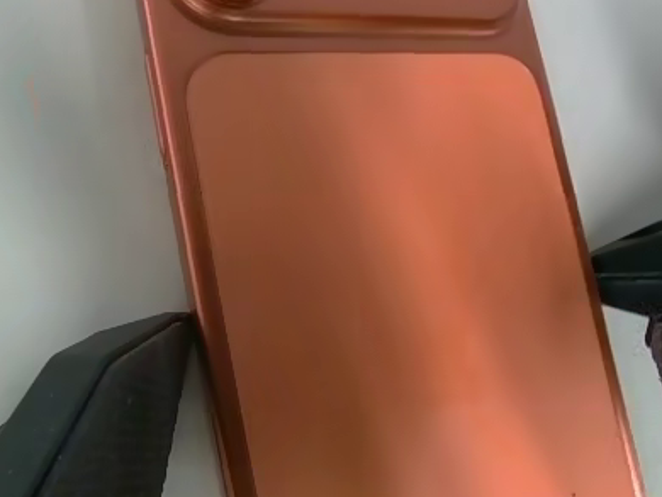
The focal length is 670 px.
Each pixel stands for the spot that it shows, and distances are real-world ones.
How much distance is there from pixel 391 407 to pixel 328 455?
1.2cm

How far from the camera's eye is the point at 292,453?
0.09m

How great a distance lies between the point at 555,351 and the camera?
112 millimetres

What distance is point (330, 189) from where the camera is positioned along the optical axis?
9.9 cm

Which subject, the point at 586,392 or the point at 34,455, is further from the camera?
the point at 586,392

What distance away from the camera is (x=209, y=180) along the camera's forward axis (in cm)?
9.3

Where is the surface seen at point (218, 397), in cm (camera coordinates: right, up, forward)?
(-1.5, -2.0, 8.9)

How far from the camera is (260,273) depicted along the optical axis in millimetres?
92

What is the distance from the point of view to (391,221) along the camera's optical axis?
0.335ft

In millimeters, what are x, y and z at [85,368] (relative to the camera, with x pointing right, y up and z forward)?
(-26, -13, 72)

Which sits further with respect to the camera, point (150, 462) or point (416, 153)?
point (416, 153)

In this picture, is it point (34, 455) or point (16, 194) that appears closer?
point (34, 455)

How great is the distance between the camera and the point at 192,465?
9.1cm

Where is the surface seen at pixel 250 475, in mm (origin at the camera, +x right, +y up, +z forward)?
(-11, -30, 88)

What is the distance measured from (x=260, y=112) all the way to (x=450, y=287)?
3.9 centimetres

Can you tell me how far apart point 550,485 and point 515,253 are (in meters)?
0.04

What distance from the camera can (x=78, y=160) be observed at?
9.7 cm

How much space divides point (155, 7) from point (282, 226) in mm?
36

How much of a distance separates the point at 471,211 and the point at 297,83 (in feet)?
0.11

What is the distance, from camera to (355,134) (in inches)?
4.02

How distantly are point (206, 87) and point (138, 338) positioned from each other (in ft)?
0.12
